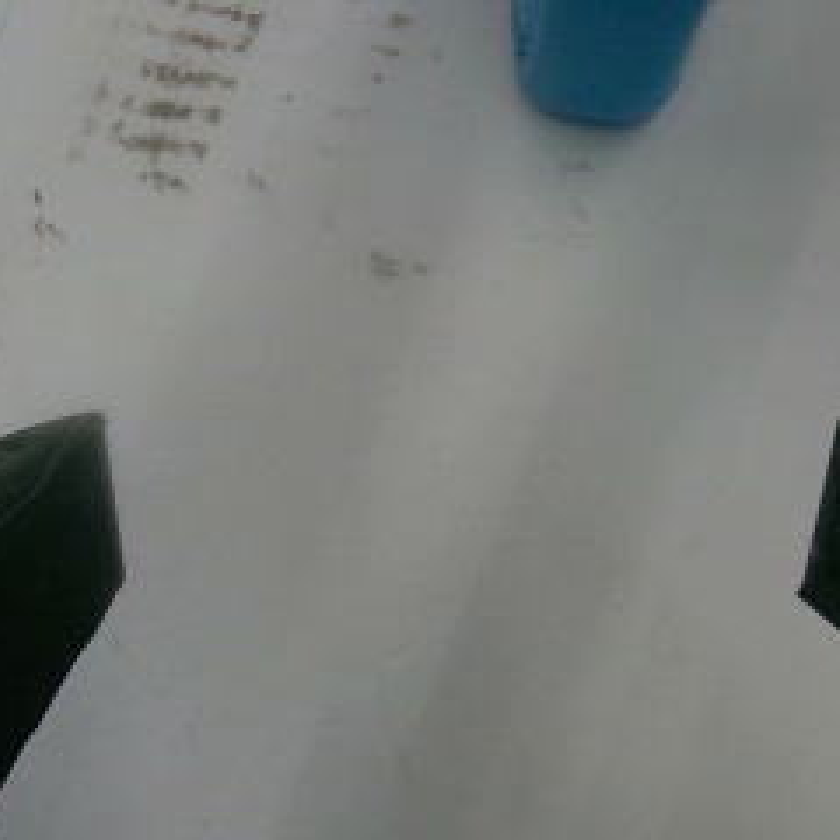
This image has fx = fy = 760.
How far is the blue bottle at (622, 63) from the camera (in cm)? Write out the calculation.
Real size ≈ 3.9 cm
Endpoints: (519, 63), (680, 63)
Apparent size = 680 − 519 = 161 px
Depth = focal length × real size ÷ apparent size = 760 × 3.9 ÷ 161 = 18.4 cm
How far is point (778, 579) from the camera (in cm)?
18.2
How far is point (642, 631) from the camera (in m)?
0.182
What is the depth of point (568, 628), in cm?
18.3
